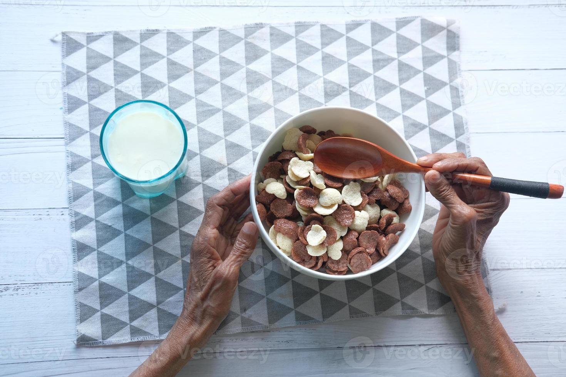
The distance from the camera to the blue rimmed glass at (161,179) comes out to 53cm.
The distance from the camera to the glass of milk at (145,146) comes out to 55cm.
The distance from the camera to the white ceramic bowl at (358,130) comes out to 55cm.
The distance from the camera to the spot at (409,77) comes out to 63cm.
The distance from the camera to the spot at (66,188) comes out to 60cm.
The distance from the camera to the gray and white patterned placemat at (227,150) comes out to 60cm.
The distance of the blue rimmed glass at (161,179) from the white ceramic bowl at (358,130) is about 20cm.
